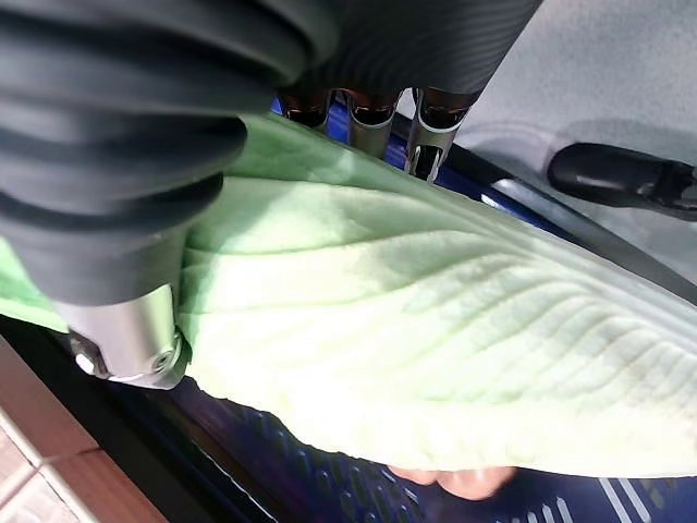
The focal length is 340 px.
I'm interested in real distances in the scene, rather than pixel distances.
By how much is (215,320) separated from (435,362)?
0.192 ft

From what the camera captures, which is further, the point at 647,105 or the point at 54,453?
the point at 647,105

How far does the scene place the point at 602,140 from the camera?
491mm

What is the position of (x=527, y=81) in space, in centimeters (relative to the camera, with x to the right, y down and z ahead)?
(28.2, -28.5, 50.4)

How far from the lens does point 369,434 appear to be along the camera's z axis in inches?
3.76

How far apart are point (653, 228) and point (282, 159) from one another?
0.598 m

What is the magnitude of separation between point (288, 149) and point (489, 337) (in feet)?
0.226

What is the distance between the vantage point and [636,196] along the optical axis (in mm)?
467

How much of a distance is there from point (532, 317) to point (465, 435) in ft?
0.122

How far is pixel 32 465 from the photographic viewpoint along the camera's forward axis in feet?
0.667

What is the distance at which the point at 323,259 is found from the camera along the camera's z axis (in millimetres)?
82

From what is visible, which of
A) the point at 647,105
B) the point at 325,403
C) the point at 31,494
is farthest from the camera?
the point at 647,105

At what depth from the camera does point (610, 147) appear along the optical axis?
489 mm

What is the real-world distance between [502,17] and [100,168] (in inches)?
2.77

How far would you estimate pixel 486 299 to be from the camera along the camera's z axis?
0.087 metres

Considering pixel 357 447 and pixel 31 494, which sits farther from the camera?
pixel 31 494

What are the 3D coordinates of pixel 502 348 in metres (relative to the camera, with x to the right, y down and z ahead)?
(0.044, 0.018, 0.089)

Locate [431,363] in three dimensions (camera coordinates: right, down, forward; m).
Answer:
(0.026, 0.022, 0.090)

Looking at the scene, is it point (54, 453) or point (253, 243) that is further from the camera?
point (54, 453)

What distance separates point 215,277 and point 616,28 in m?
0.651

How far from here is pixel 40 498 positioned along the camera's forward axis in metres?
0.200

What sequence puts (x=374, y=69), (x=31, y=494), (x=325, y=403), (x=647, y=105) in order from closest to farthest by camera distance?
(x=374, y=69)
(x=325, y=403)
(x=31, y=494)
(x=647, y=105)

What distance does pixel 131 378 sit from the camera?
0.088m
